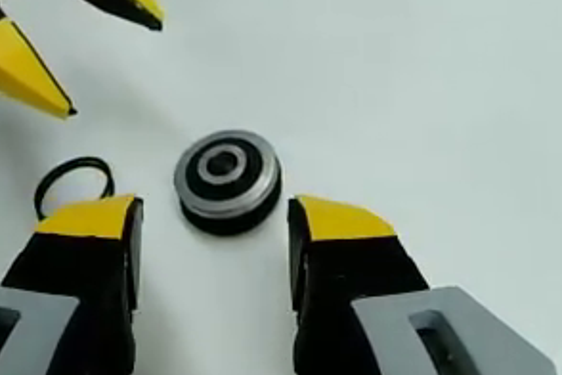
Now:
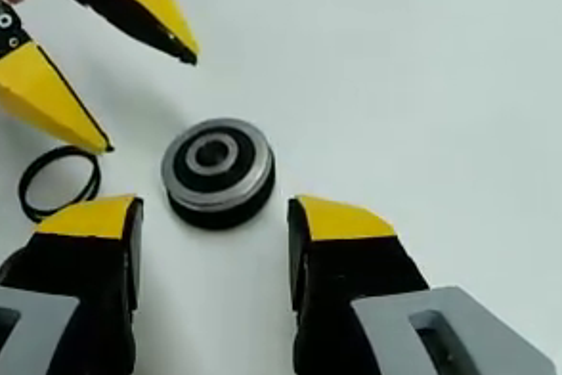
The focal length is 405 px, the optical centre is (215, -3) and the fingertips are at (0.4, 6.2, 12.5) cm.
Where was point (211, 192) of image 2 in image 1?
[221, 200]
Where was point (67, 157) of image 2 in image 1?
[81, 169]
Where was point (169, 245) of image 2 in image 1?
[179, 251]
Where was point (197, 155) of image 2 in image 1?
[208, 166]
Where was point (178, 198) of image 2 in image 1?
[190, 206]
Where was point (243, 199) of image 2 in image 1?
[251, 206]
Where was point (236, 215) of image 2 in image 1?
[244, 221]
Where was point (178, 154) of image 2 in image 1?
[190, 164]
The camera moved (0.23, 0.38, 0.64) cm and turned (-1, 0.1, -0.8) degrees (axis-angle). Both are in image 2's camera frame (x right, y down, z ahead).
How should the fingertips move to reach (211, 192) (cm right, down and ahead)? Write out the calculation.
In image 1: (221, 200)
Lens distortion: too large to triangulate
Depth by eye: about 13.1 cm
Right of the camera: about -0.1 cm
Down from the camera: about 6.8 cm
From the fingertips = (right, down, depth) - fingertips = (-0.1, 6.8, 13.1) - (0.4, 6.2, 12.5) = (-0.5, 0.6, 0.6) cm
Is that point where the fingertips would close? maybe
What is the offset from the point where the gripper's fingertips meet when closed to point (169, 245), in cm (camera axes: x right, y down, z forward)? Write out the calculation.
In image 1: (179, 251)
Lens distortion: too large to triangulate
Depth by eye: about 13.1 cm
Right of the camera: about -1.7 cm
Down from the camera: about 9.3 cm
From the fingertips = (right, down, depth) - fingertips = (-1.7, 9.3, 13.1) - (0.4, 6.2, 12.5) = (-2.1, 3.1, 0.6) cm
Is that point where the fingertips would close? no
